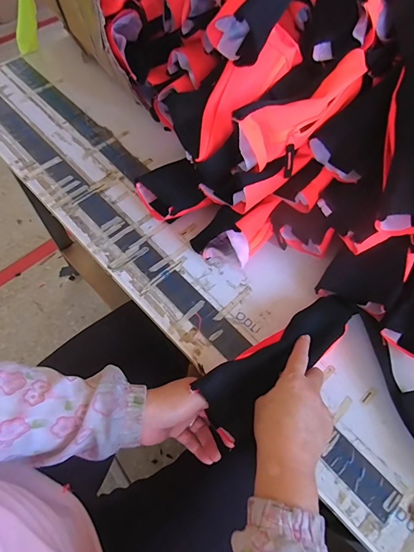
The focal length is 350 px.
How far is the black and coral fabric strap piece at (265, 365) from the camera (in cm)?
42.6
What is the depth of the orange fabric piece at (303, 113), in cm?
46.7
